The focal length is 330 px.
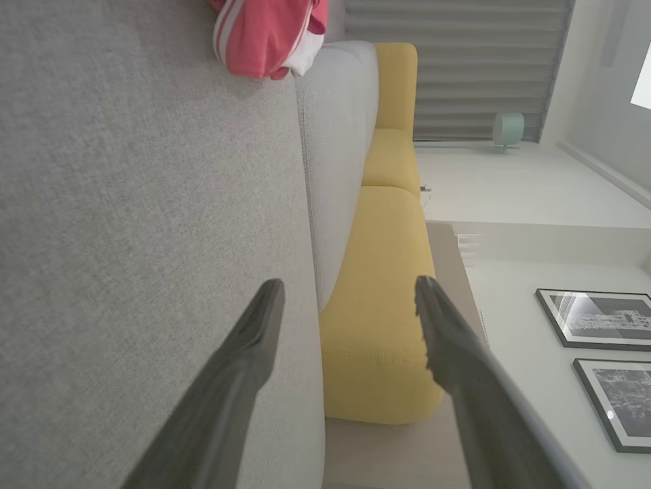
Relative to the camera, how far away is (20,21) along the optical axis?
103mm

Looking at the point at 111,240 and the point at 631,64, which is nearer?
the point at 111,240

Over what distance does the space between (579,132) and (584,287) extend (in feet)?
7.199

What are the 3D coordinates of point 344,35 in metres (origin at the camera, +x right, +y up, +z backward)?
(0.190, 2.023, -3.259)

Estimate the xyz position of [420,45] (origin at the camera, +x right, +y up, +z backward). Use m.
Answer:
(0.925, 1.942, -3.233)

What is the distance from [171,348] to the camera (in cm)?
17.6

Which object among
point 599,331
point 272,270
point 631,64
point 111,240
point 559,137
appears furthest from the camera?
point 559,137

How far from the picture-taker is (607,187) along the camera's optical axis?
2409 millimetres

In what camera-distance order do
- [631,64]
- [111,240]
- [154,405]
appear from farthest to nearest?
[631,64]
[154,405]
[111,240]

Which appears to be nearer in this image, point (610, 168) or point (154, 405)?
point (154, 405)

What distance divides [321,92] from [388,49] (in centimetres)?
233.6

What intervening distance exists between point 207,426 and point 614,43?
13.375 ft

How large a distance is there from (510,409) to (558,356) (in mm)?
1797

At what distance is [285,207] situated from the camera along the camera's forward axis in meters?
0.338

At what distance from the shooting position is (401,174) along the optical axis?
72.88 inches

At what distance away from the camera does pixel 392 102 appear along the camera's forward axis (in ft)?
8.872

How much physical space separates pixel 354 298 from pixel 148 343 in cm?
83.0

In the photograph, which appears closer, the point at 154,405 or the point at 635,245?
the point at 154,405

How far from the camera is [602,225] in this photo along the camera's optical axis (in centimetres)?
190.1

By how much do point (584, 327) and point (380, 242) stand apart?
3.932 ft

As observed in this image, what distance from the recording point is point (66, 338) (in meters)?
0.125

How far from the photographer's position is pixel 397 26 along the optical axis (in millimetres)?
3188

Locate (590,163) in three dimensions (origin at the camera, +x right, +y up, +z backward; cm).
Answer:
(237.1, 73.3, -279.8)
